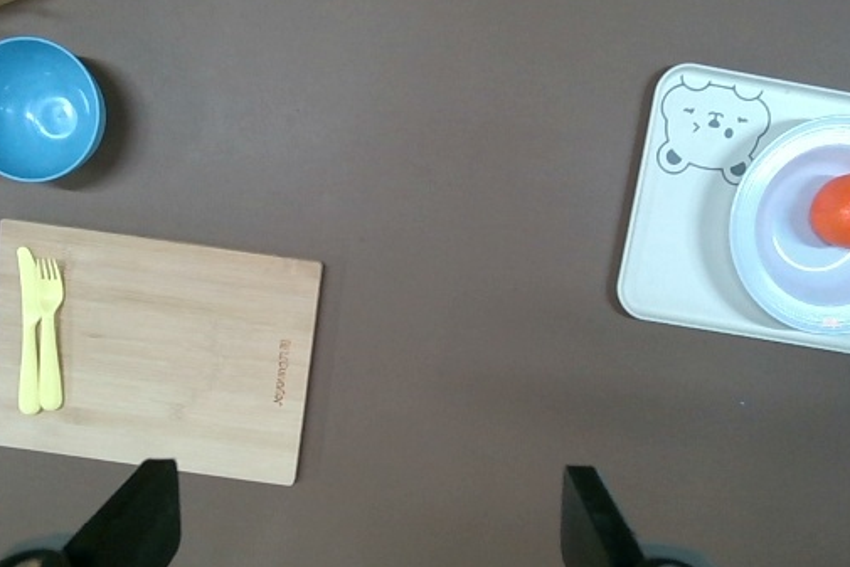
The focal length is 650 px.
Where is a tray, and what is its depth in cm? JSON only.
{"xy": [679, 280], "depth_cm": 68.4}
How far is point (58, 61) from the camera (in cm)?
62.6
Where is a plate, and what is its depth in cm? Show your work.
Pixel: (820, 288)
Opposite edges: (834, 116), (834, 332)
Size in pixels = 332 − 116 = 216 px
Actual size ≈ 22.5 cm
Depth = focal length × actual size ÷ size in pixels = 650 × 22.5 ÷ 216 = 67.7 cm
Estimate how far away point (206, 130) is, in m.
0.668
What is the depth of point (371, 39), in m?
0.663
